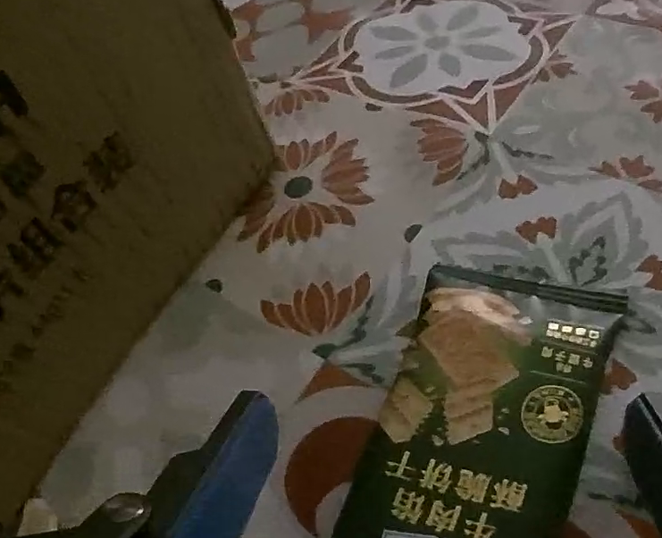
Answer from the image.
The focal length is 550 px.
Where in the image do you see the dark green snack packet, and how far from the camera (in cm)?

(487, 443), 11 cm

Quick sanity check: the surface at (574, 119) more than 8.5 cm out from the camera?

Yes.

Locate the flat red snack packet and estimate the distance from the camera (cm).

I can't find the flat red snack packet in this picture.

